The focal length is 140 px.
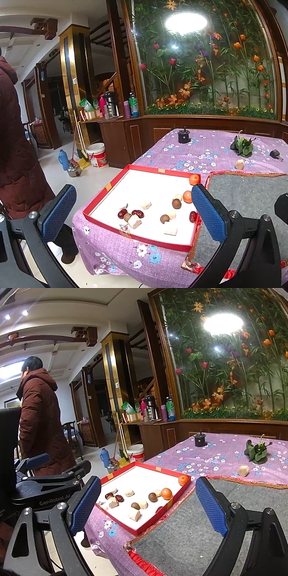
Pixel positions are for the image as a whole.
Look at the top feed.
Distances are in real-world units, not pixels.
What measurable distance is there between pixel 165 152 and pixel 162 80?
1.180m

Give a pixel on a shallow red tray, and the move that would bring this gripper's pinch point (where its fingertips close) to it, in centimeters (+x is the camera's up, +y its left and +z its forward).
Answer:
(103,195), offset (-11.1, 10.6, 23.0)

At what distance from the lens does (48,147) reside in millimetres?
3285

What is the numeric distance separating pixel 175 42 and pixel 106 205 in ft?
5.550

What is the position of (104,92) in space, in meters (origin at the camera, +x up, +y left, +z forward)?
(0.867, 0.647, 2.112)

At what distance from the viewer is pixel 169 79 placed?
1.476m

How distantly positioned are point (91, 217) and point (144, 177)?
9.21 inches

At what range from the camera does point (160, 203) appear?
33.7 centimetres

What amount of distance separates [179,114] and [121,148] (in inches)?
34.61

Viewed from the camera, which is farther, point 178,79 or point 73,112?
point 73,112

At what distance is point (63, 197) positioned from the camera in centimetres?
8.1

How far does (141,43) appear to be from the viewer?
4.603 ft

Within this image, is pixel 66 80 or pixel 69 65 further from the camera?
pixel 66 80

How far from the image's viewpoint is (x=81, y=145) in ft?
7.334

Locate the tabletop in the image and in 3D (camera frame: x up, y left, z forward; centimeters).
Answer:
(206,153), at (-4.1, -29.8, 59.6)

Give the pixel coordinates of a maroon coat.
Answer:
[0,133]

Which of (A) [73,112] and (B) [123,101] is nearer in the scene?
(B) [123,101]

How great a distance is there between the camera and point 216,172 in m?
0.430

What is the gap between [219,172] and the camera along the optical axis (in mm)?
427

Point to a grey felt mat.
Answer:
(251, 199)

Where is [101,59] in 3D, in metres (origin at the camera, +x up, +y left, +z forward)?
(3.238, 1.573, 4.323)
